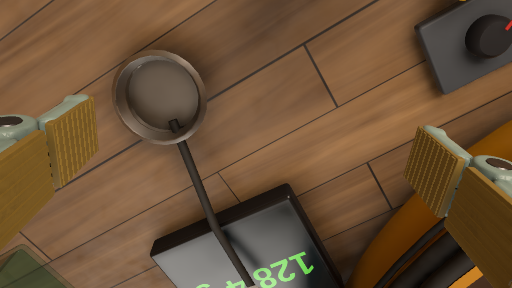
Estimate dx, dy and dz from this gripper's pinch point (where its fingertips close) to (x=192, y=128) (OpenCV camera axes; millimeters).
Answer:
(-73, -14, 214)

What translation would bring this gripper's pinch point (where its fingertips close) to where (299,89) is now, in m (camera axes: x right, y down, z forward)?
(0.052, -0.062, 0.234)

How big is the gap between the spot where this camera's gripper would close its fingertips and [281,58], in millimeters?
239

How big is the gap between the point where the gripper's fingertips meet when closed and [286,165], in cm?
28.4

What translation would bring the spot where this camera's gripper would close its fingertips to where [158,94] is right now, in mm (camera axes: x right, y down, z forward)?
(-116, -55, 227)

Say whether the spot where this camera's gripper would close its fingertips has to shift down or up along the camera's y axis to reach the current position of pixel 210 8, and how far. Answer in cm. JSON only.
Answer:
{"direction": "up", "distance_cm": 14.4}

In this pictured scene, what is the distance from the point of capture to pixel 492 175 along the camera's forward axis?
0.155 meters

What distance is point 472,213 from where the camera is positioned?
0.151 meters

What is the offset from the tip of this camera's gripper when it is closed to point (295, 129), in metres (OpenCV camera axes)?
(0.050, -0.015, 0.257)

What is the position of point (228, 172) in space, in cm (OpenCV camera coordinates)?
(-3.7, 3.8, 48.9)

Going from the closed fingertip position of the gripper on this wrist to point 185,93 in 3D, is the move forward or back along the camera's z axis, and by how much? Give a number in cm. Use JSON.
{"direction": "forward", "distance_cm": 22.5}

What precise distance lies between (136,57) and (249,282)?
1.055 ft

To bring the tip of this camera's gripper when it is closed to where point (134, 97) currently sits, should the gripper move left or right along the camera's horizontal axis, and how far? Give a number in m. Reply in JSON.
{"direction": "left", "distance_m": 0.145}

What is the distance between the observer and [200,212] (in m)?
0.518

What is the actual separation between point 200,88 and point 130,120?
0.317 ft

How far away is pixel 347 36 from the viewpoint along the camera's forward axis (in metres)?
0.412

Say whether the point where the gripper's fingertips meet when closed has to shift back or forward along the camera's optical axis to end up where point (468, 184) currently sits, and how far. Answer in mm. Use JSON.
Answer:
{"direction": "back", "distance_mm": 49}

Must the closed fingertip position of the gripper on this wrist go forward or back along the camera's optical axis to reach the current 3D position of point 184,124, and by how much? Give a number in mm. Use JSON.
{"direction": "forward", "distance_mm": 238}

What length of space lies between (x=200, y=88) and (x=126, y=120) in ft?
0.326

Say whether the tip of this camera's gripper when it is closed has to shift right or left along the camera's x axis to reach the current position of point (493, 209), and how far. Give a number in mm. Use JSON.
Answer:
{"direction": "right", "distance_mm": 91}
